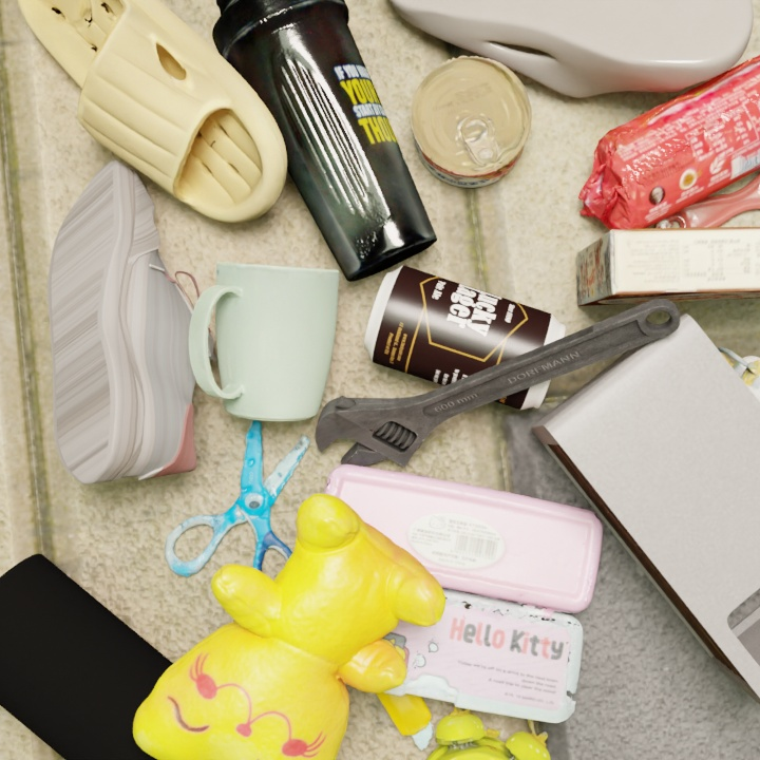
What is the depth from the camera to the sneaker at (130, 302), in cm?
67.2
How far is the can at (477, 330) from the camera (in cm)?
67.7
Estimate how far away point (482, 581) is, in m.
0.655
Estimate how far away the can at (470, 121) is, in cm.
70.0
